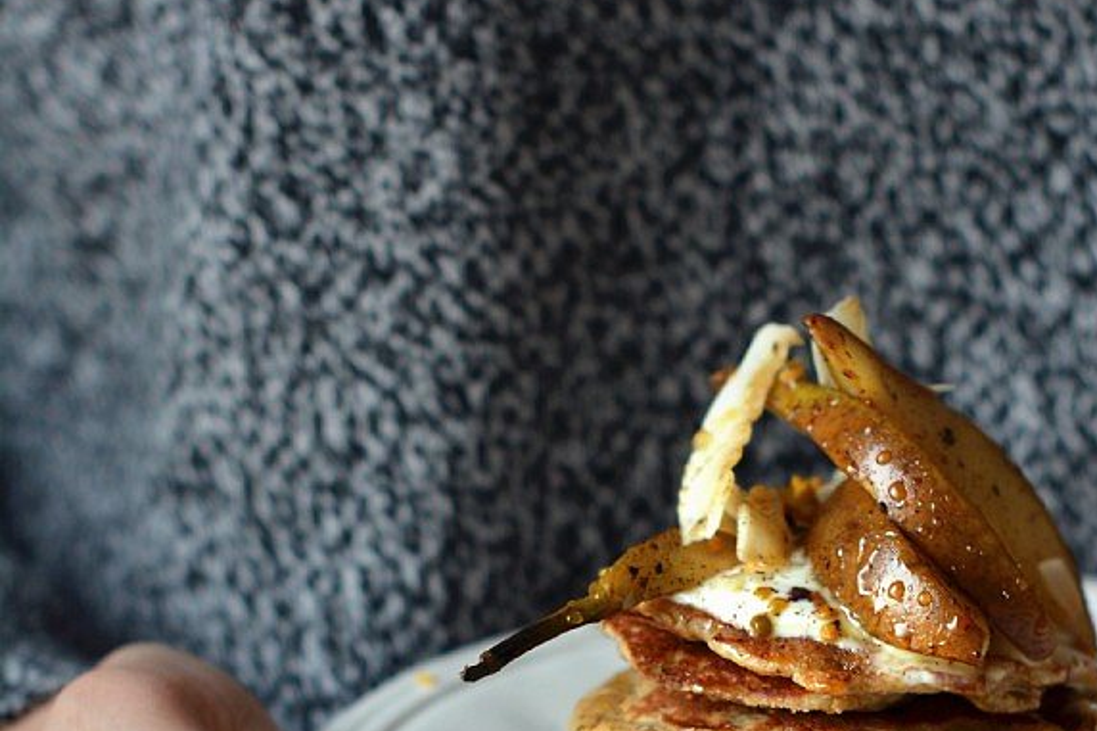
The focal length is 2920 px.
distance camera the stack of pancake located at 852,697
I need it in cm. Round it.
52 centimeters
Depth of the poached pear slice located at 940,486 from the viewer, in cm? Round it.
52 centimeters
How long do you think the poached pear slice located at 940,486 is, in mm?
79 millimeters
